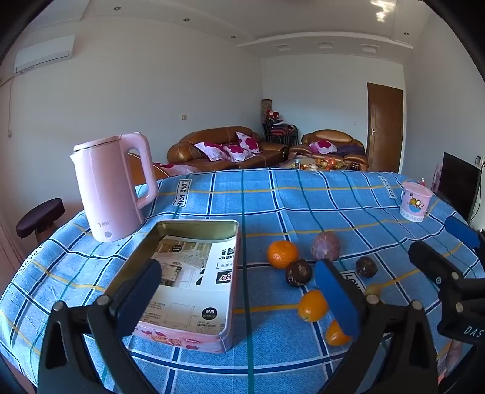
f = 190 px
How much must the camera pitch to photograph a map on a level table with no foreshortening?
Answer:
approx. 65 degrees
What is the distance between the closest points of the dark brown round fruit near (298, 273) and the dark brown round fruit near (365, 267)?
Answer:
approx. 7.4 cm
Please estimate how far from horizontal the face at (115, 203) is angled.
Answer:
approx. 81 degrees
